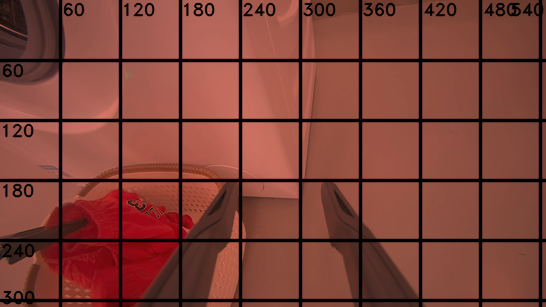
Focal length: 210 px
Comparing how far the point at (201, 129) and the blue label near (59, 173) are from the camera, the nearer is the point at (201, 129).
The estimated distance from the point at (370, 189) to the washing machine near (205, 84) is 0.335 m.
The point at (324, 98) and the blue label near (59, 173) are 0.688 m apart.
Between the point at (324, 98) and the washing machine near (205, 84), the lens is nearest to the washing machine near (205, 84).
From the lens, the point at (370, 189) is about 0.394 m away.
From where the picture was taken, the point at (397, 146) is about 0.430 m away.
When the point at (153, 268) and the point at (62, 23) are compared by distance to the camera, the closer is the point at (62, 23).
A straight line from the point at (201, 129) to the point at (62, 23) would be 0.161 m long.
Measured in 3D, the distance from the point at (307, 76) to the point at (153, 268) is 0.439 m.
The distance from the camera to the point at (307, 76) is 0.429 m.
